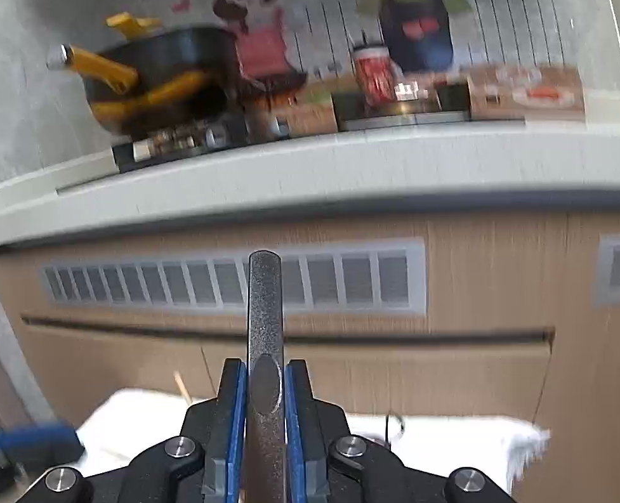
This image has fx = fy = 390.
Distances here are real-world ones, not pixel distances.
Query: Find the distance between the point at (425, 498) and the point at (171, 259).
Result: Estimated: 43.9 centimeters.
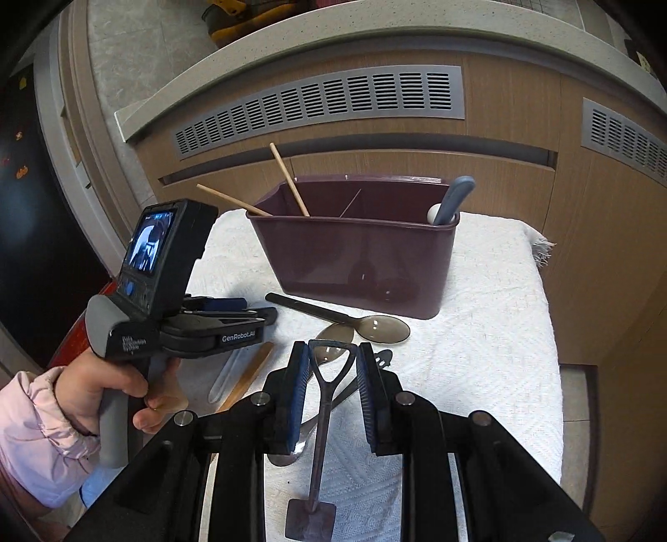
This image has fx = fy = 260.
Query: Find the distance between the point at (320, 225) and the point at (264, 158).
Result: Estimated: 32.3 centimeters.
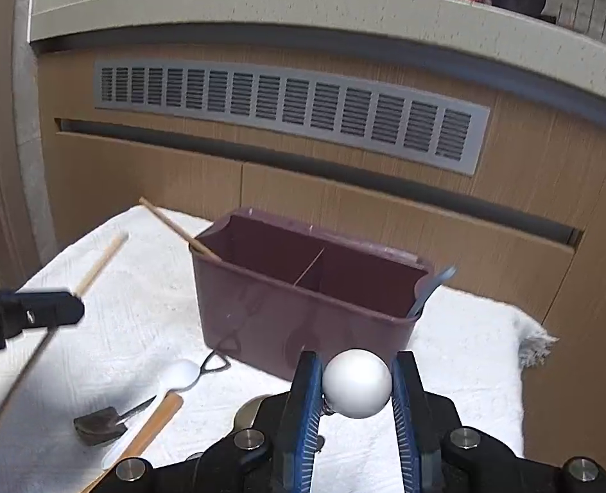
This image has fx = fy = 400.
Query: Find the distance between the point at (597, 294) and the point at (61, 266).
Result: Estimated: 68.2 centimeters.
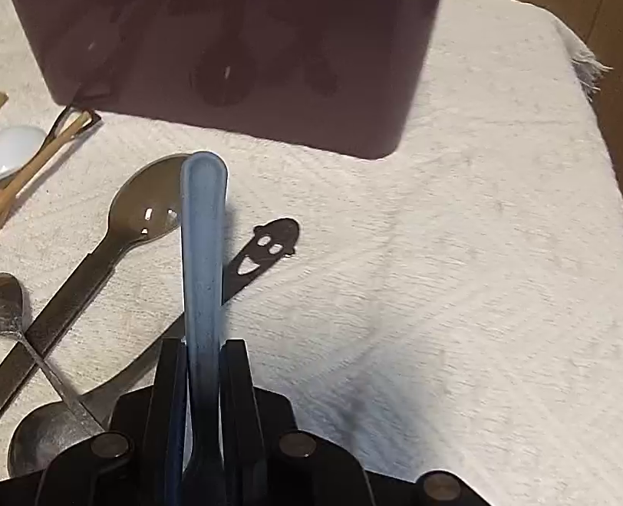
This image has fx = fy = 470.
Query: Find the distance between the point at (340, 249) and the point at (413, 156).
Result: Estimated: 6.3 centimeters.
